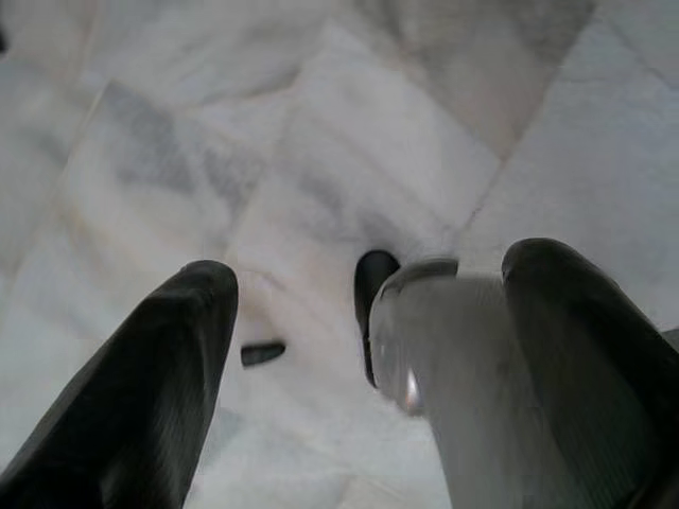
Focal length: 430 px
The camera's distance to point column 149, row 141 comes out to sixty-one centimetres.
In camera coordinates, point column 114, row 337 has a depth of seven centimetres.
In this image, the depth of point column 308, row 347 is roughly sixty-two centimetres.
